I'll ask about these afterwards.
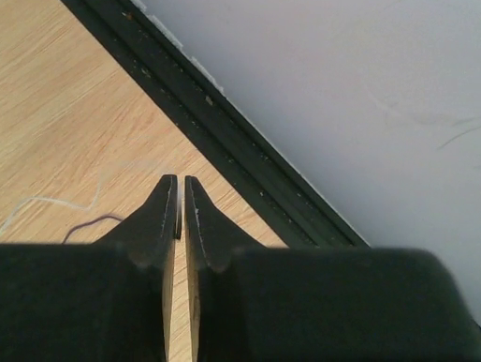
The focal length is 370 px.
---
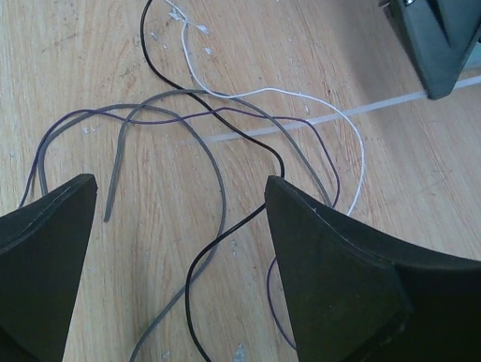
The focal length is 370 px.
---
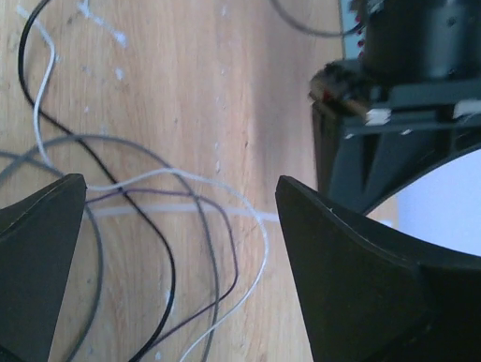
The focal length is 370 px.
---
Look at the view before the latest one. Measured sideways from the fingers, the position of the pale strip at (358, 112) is 17.9 centimetres to the right.
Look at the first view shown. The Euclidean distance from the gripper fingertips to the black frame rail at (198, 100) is 25.7 centimetres.
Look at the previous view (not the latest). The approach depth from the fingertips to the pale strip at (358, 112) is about 18.5 centimetres.
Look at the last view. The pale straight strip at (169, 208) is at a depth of 26.2 centimetres.
